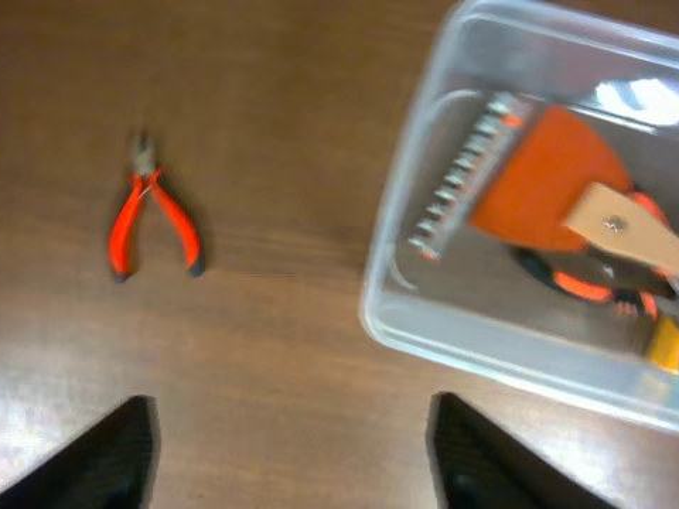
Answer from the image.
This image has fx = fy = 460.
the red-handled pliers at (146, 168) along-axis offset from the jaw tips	25.9 cm
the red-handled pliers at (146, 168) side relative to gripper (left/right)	left
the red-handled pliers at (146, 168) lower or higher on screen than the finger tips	higher
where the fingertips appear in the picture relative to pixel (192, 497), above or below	above
